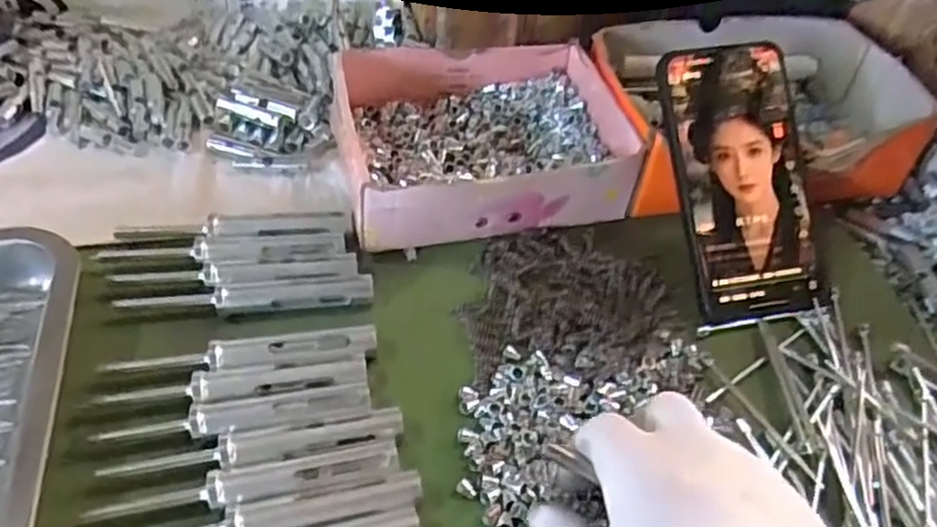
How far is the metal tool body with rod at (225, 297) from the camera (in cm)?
39.8
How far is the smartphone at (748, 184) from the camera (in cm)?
40.5
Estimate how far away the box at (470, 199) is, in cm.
45.5
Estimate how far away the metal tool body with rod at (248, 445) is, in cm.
33.9
